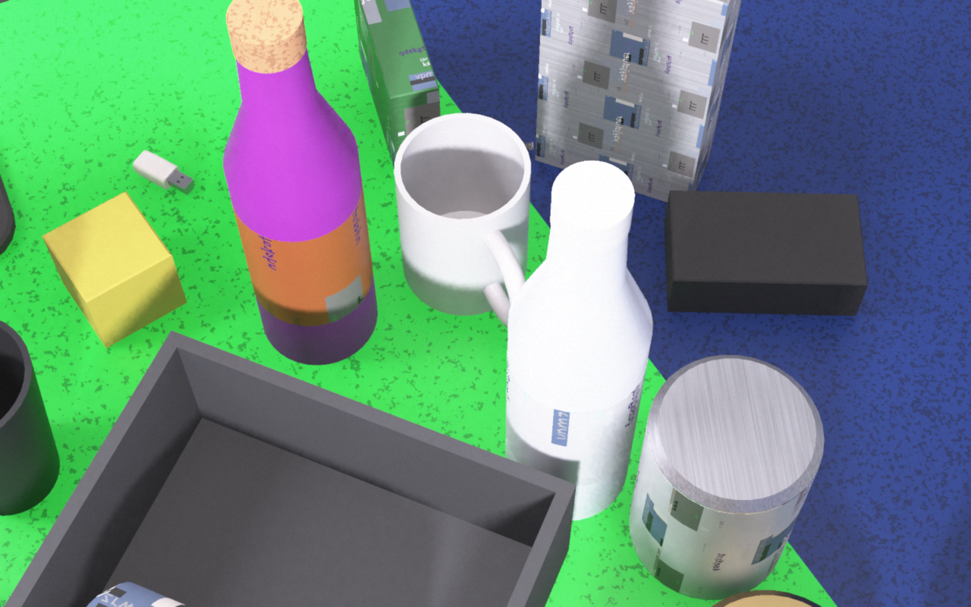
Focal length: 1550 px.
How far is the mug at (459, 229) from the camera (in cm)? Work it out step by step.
True size: about 10.6 cm
Endpoints: (457, 315), (464, 113)
Size in pixels = sqrt((464 - 457)^2 + (315 - 113)^2) = 202 px
Distance from the camera = focal length * true size / size in pixels = 1550 * 10.6 / 202 = 81.3 cm
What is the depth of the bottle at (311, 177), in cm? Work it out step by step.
True size: about 5.8 cm
Endpoints: (228, 189), (360, 171)
Size in pixels = sqrt((360 - 228)^2 + (189 - 171)^2) = 133 px
Distance from the camera = focal length * true size / size in pixels = 1550 * 5.8 / 133 = 67.6 cm
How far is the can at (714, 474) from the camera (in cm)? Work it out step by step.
True size: about 7.0 cm
Endpoints: (641, 450), (802, 504)
Size in pixels = sqrt((802 - 641)^2 + (504 - 450)^2) = 170 px
Distance from the camera = focal length * true size / size in pixels = 1550 * 7.0 / 170 = 63.8 cm
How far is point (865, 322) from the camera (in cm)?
80.3
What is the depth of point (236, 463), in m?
0.759
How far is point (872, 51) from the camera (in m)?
0.895
